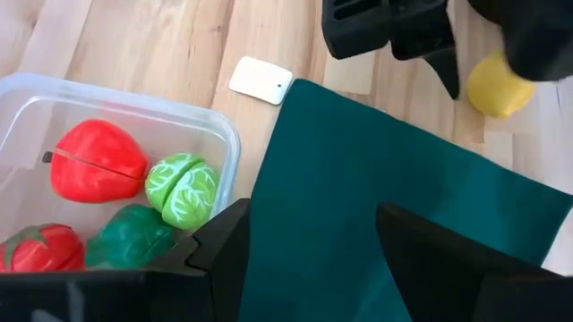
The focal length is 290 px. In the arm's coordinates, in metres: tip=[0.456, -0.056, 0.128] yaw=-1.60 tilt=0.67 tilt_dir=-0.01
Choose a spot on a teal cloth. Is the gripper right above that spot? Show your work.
Teal cloth: at (351, 159)
Where the gripper would land: (300, 235)
Error right in the image ≈ 0.041 m
Error up in the image ≈ 0.060 m
Image right, in the arm's axes = (cos(yaw), sin(yaw)) = (cos(-1.60), sin(-1.60)) = (-0.029, -1.000)
Image up, in the arm's axes = (-sin(yaw), cos(yaw)) = (1.000, -0.029)
Move = error right * image right + error up * image up = 0.041 * (-0.029, -1.000) + 0.060 * (1.000, -0.029) = (0.059, -0.043) m
Target = tip + move = (0.456, -0.056) + (0.059, -0.043) = (0.515, -0.099) m
Length of the move = sqrt(0.059^2 + (-0.043)^2) = 0.073 m
Lined up (within 0.02 m)? 0.073 >= 0.02, so no
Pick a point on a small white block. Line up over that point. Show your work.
Small white block: at (261, 80)
Where the gripper would land: (300, 235)
Error right in the image ≈ -0.033 m
Error up in the image ≈ 0.134 m
Image right, in the arm's axes = (cos(yaw), sin(yaw)) = (cos(-1.60), sin(-1.60)) = (-0.029, -1.000)
Image up, in the arm's axes = (-sin(yaw), cos(yaw)) = (1.000, -0.029)
Move = error right * image right + error up * image up = -0.033 * (-0.029, -1.000) + 0.134 * (1.000, -0.029) = (0.135, 0.029) m
Target = tip + move = (0.456, -0.056) + (0.135, 0.029) = (0.591, -0.027) m
Length of the move = sqrt(0.135^2 + 0.029^2) = 0.138 m
Lined up before moving (within 0.02 m)? 0.138 >= 0.02, so no
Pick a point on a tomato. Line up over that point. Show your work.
Tomato: at (45, 249)
Where the gripper would land: (300, 235)
Error right in the image ≈ -0.162 m
Error up in the image ≈ -0.012 m
Image right, in the arm's axes = (cos(yaw), sin(yaw)) = (cos(-1.60), sin(-1.60)) = (-0.029, -1.000)
Image up, in the arm's axes = (-sin(yaw), cos(yaw)) = (1.000, -0.029)
Move = error right * image right + error up * image up = -0.162 * (-0.029, -1.000) + (-0.012) * (1.000, -0.029) = (-0.007, 0.162) m
Target = tip + move = (0.456, -0.056) + (-0.007, 0.162) = (0.449, 0.106) m
Length of the move = sqrt((-0.007)^2 + 0.162^2) = 0.162 m
Lined up before moving (within 0.02 m)? 0.162 >= 0.02, so no
